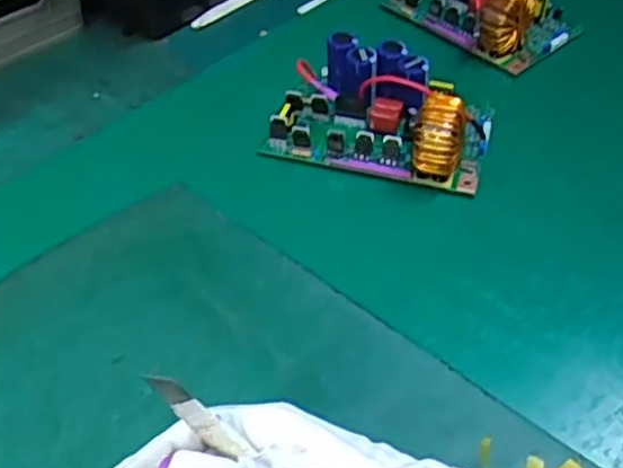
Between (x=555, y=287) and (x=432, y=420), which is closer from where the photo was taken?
(x=432, y=420)

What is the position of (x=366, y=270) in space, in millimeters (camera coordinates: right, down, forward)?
(42, 28, 543)

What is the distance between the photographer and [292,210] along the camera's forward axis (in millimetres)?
585

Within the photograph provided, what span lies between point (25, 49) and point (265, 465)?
1.866 ft

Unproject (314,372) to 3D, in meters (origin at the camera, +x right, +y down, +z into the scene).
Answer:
(0.003, 0.094, 0.488)

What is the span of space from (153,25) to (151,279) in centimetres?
34.1

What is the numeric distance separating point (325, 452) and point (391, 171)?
0.32 metres

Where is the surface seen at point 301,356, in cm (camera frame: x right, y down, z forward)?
(-0.7, 8.5, 49.6)

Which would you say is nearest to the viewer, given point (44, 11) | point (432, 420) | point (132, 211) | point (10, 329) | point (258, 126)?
point (432, 420)

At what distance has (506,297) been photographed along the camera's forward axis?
20.50 inches

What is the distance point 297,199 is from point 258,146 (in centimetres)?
7.9

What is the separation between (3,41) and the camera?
718 mm

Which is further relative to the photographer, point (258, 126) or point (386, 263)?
point (258, 126)

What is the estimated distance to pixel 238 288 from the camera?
0.53 metres

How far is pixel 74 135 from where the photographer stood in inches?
25.92

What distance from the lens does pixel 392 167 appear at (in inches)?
23.89

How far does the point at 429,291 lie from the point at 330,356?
3.71 inches

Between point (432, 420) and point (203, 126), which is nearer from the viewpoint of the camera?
point (432, 420)

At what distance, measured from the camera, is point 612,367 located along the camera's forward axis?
481mm

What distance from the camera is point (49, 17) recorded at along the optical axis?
0.74 meters

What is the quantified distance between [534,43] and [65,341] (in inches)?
21.19

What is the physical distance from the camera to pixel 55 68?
2.425 ft

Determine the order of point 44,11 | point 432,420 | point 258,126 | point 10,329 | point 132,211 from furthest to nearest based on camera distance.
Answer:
1. point 44,11
2. point 258,126
3. point 132,211
4. point 10,329
5. point 432,420
